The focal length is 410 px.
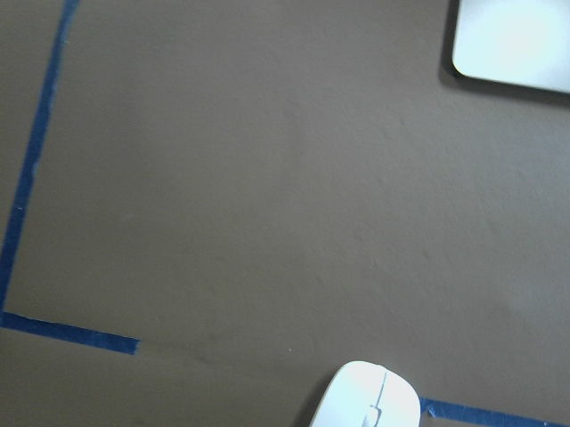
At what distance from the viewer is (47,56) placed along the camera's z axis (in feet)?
0.85

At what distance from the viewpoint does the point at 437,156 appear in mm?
257

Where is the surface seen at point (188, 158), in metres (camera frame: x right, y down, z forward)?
(-0.060, -0.035, 0.257)

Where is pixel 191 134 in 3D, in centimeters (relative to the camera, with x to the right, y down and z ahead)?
(-5.8, -5.1, 25.8)

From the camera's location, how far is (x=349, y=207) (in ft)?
0.84

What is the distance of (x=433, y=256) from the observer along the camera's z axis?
255 mm

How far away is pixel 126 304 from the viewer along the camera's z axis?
25.3cm

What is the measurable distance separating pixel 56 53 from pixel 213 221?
5.72 inches

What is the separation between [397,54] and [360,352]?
18.7cm

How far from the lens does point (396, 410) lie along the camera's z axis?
0.23 meters

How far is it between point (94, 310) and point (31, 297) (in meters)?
0.04

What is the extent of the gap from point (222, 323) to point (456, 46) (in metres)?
0.23

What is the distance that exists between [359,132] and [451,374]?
0.521ft

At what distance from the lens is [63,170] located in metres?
0.26

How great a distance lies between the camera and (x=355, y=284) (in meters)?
0.25

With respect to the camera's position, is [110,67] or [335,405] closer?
[335,405]

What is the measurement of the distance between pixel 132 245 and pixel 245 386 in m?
0.11

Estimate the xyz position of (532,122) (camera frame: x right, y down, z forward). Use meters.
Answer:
(0.154, -0.059, 0.258)

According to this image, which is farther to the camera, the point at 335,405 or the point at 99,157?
the point at 99,157

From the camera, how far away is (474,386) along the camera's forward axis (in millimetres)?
251

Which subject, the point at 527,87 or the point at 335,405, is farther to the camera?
the point at 527,87
